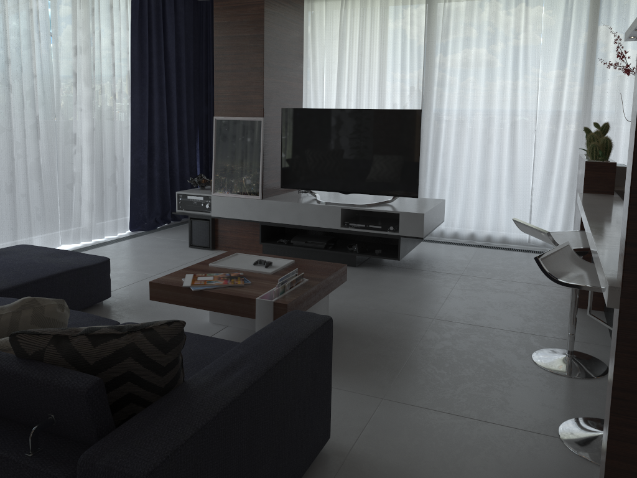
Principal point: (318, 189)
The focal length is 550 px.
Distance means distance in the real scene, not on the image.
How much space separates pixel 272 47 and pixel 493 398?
133 inches

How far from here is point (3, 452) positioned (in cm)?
122

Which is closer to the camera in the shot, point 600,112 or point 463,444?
point 463,444

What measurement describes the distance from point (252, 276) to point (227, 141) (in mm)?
2096

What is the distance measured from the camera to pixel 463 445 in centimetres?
204

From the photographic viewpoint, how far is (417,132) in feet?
14.2

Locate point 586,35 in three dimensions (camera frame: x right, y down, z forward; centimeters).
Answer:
(244, -140, 499)

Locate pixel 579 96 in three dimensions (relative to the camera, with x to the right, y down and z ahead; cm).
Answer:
(241, -86, 508)

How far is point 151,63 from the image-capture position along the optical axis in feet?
19.0

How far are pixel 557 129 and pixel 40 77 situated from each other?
4591 millimetres

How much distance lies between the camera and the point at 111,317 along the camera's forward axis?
129 inches

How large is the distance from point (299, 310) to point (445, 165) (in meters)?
3.90

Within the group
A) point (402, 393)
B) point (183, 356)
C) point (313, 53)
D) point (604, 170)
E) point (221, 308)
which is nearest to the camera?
point (183, 356)

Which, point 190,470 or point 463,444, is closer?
point 190,470

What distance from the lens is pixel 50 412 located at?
49.5 inches

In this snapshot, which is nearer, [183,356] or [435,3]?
[183,356]

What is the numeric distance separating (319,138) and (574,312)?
2.54 metres

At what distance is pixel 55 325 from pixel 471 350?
2.08 meters

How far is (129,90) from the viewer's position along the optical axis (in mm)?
5519

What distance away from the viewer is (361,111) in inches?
177

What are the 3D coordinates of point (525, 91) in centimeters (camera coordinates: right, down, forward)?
(196, -93, 520)

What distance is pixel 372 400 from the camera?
7.73 ft

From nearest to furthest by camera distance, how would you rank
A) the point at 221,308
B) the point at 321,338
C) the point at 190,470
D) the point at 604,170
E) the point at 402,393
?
1. the point at 190,470
2. the point at 321,338
3. the point at 402,393
4. the point at 221,308
5. the point at 604,170
